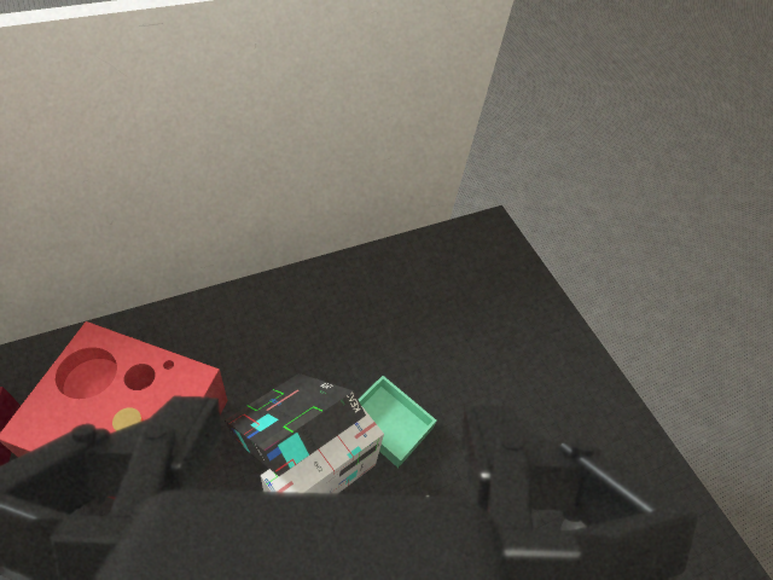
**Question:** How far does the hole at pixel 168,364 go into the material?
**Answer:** 1.3 centimeters

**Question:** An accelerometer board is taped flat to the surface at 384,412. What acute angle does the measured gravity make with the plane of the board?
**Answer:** 90 deg

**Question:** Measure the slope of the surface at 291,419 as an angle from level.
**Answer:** 51 deg

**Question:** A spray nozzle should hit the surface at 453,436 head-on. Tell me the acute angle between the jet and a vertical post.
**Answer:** 0 deg

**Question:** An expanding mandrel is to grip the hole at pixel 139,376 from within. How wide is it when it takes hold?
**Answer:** 2.9 centimeters

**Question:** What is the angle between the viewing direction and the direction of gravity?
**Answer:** 36 deg

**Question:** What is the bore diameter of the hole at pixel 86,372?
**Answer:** 5.5 centimeters

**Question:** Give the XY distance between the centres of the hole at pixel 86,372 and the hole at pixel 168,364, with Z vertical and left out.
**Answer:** 7.5 centimeters

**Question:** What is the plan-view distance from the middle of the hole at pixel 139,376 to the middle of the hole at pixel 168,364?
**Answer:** 2.8 centimeters

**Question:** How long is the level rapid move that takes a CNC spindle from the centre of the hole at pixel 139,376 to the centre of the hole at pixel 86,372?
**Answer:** 5.0 centimeters

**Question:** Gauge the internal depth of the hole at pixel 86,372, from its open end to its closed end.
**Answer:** 2.3 centimeters

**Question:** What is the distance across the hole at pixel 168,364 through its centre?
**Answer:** 1.0 centimeters

